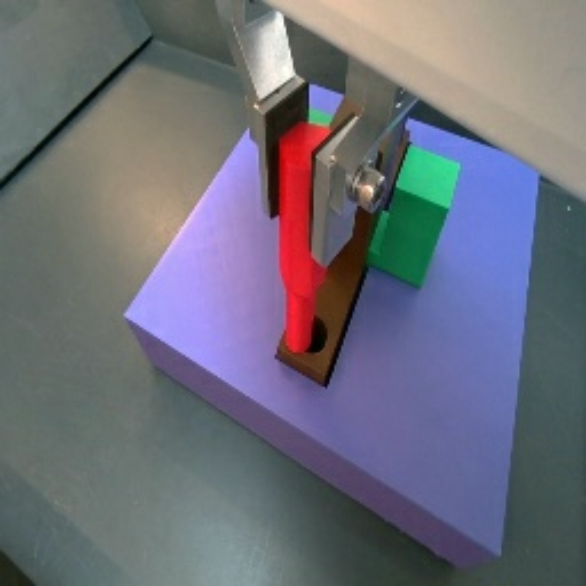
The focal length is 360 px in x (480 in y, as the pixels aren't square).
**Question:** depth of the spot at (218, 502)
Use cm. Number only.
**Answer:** 23.0

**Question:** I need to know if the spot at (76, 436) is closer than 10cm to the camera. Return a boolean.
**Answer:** false

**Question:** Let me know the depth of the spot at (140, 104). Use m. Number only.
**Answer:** 0.417

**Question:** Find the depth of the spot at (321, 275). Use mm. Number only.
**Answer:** 176

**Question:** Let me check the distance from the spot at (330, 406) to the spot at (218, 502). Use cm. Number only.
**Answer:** 9.2

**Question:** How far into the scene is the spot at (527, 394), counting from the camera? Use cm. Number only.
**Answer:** 25.8

